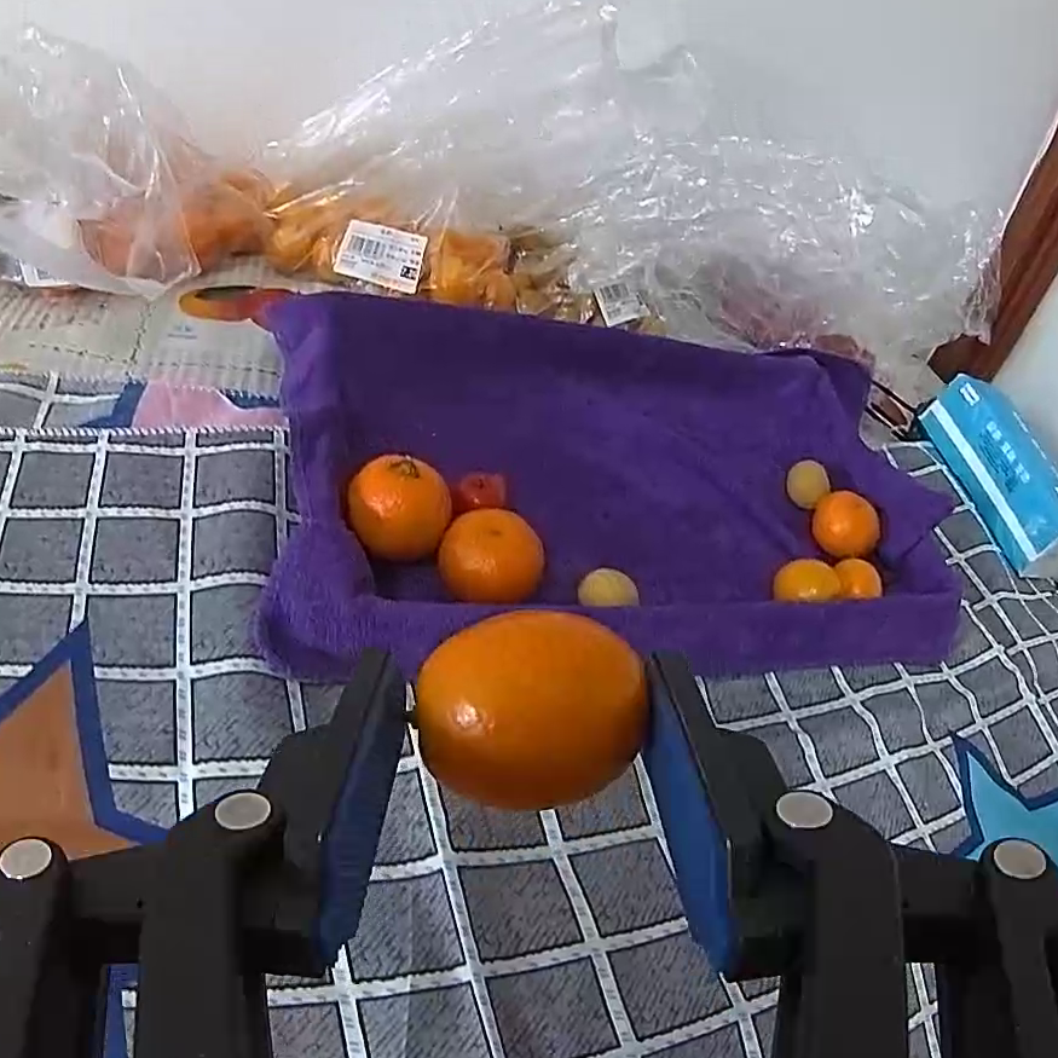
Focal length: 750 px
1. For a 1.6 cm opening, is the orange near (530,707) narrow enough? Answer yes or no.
No.
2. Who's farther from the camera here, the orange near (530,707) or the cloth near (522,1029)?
The cloth.
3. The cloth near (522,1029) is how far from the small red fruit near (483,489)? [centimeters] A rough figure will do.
22 cm.
